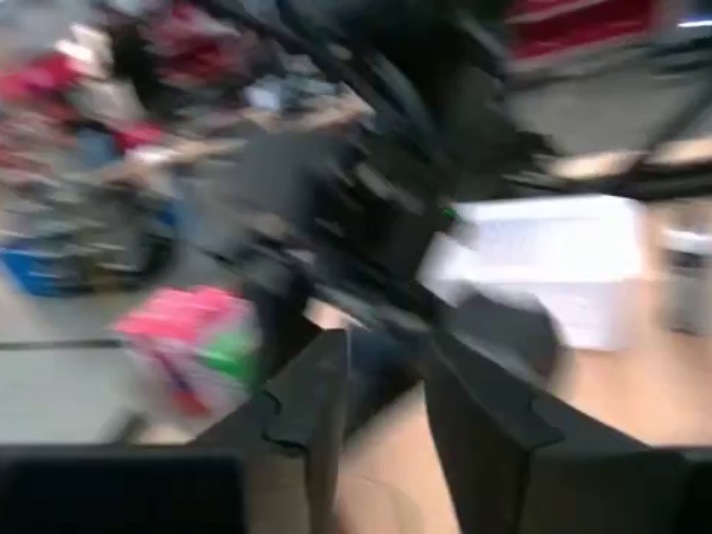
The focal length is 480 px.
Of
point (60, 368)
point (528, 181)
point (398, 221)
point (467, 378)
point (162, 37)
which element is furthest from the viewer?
point (162, 37)

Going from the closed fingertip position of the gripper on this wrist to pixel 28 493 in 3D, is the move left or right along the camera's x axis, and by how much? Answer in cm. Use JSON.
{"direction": "left", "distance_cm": 3.1}

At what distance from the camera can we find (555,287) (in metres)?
0.404

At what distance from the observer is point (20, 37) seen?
3366 mm

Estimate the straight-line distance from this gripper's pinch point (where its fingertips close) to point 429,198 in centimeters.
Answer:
11.0

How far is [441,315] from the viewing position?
180mm

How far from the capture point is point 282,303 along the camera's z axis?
0.218 meters

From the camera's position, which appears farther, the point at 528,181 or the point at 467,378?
the point at 528,181

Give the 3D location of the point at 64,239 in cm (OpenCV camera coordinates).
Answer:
(-187.3, -17.6, 301.4)

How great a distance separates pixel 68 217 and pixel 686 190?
3110 mm

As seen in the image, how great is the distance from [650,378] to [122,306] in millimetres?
3051

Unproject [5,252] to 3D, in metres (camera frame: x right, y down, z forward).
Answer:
(-2.469, -0.099, 3.278)

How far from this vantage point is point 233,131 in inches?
89.54

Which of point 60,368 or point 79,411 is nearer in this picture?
point 79,411

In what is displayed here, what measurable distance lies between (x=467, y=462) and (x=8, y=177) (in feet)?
11.988

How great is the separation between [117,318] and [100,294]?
0.509 m

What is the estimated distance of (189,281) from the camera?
9.615ft

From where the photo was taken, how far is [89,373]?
93.87 inches

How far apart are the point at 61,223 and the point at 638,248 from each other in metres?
3.178

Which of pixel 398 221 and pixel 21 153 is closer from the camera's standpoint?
pixel 398 221

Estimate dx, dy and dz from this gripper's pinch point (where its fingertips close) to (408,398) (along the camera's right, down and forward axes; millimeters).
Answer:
(16, 37, 98)

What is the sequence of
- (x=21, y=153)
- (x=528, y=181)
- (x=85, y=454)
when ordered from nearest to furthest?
(x=85, y=454)
(x=528, y=181)
(x=21, y=153)

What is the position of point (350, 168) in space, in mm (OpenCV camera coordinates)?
(-2, -35, 170)

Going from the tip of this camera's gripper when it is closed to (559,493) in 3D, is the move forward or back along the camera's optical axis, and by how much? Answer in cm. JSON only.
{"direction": "back", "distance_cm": 5.8}

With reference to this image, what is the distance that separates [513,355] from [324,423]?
0.331ft

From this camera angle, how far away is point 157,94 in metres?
3.403

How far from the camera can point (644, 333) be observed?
1.443ft
